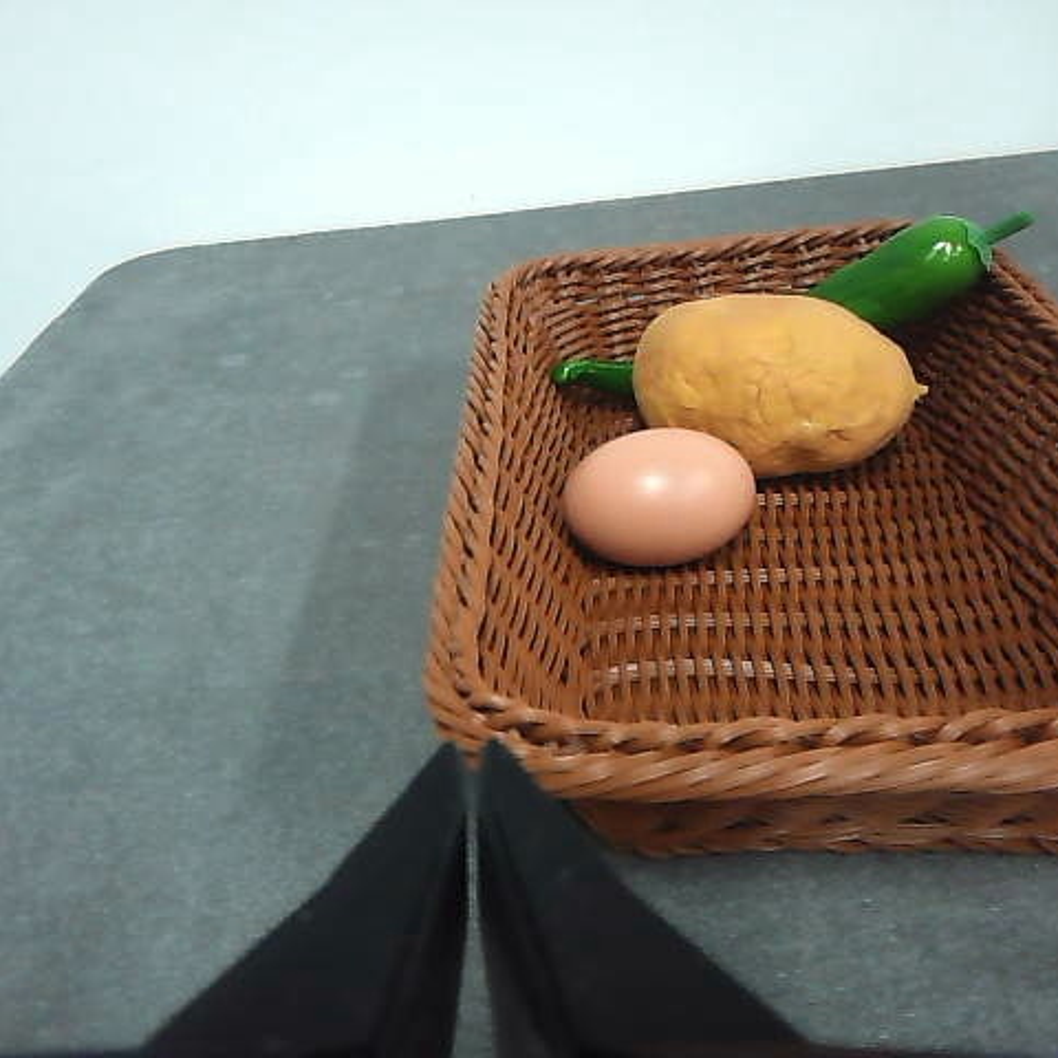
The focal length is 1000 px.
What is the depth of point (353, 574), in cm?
35.8
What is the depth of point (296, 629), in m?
0.336
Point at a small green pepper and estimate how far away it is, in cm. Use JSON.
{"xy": [913, 265], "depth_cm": 36.2}
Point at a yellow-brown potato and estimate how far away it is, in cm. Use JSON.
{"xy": [776, 382], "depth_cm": 32.1}
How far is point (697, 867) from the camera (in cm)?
24.3
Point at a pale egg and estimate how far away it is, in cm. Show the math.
Location: (655, 497)
Opposite edges: (563, 497), (757, 497)
Apparent size = 757 - 563 = 194 px
Real size ≈ 6.0 cm
Distance from the camera = focal length * real size / apparent size = 1000 * 6.0 / 194 = 30.9 cm
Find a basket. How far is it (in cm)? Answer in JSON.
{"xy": [787, 772], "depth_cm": 18.9}
